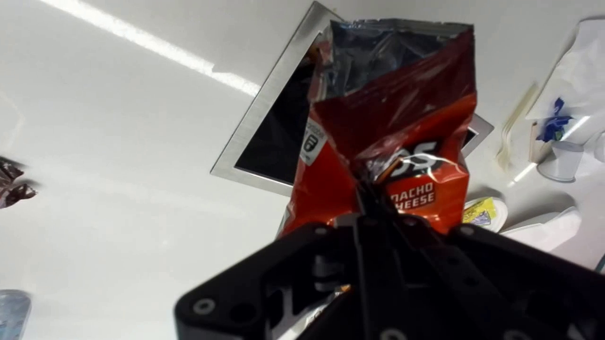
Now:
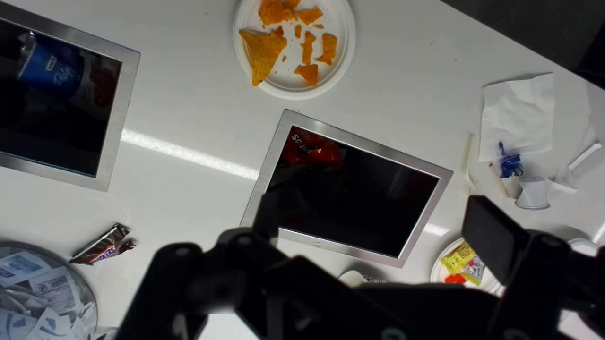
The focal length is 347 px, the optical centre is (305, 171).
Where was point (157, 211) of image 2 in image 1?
[75, 143]
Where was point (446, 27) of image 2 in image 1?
out of view
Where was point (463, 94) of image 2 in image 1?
[555, 27]
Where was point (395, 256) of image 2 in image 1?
hidden
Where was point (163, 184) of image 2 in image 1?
[84, 101]
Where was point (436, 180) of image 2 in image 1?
[471, 135]
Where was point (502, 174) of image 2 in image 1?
[540, 137]
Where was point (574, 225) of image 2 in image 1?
[571, 192]
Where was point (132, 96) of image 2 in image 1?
out of view
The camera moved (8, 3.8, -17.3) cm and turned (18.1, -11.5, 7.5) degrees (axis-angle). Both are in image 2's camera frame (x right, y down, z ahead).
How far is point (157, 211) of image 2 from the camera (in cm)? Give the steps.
Same point in image 1: (75, 143)
Lens distortion: small
With the camera's turn undone = (75, 143) rotated by (-18.1, 11.5, -7.5) degrees = (164, 276)
Shift in y = 276 - 211 = 65 px
Pixels from centre = 276 - 171 = 105 px
Depth = (focal length × move down - pixels from centre × move ahead) / shift = (347 × 3.8 - 105 × (-17.3)) / 65 = (1318.6 - (-1816.5)) / 65 = 3135.1 / 65 = 48.2 cm
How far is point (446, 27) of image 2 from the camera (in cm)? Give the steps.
Same point in image 1: out of view, so can't triangulate
Depth by eye ≈ 46.6 cm
